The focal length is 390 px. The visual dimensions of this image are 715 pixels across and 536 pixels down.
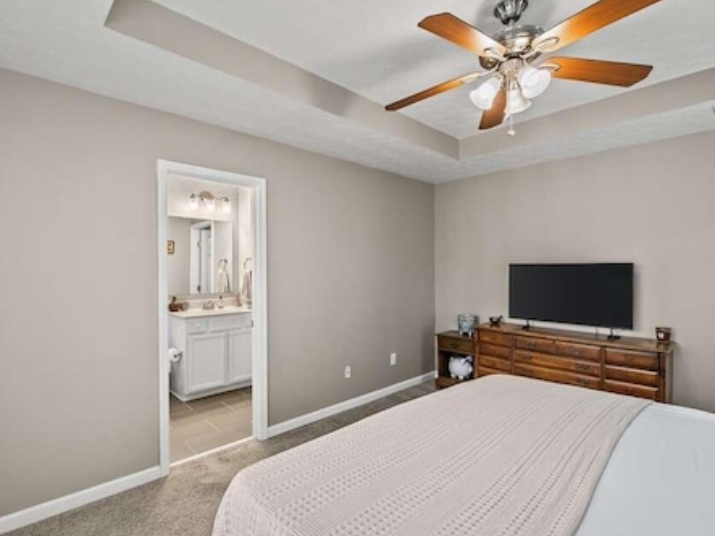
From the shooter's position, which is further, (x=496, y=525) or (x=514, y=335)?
(x=514, y=335)

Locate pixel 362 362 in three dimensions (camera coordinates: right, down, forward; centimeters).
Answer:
(2, 95, 393)

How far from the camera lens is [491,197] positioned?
4391 mm

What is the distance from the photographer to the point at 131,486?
228 centimetres

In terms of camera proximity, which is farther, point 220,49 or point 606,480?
point 220,49

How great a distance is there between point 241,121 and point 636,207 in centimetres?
332

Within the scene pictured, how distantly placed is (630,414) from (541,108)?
2317 millimetres

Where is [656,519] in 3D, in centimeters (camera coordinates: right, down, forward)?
(82, 70, 118)

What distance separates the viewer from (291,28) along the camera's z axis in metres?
2.03

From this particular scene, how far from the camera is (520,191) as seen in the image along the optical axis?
421 cm

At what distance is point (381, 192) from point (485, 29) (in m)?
2.07

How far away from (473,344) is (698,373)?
64.9 inches

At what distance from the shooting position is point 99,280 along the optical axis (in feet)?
7.12

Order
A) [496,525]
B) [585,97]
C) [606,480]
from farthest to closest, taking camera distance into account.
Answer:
[585,97] > [606,480] > [496,525]

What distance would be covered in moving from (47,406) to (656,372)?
13.4ft

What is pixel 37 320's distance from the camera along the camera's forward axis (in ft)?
6.38

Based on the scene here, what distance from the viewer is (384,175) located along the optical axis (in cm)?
419

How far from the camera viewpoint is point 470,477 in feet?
4.42

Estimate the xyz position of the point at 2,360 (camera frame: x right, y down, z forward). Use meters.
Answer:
(-1.85, 0.48, 1.83)

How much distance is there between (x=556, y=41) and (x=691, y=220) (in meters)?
2.48

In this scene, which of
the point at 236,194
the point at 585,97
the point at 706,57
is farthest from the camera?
the point at 236,194

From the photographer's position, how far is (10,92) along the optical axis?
188 centimetres

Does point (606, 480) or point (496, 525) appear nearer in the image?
point (496, 525)
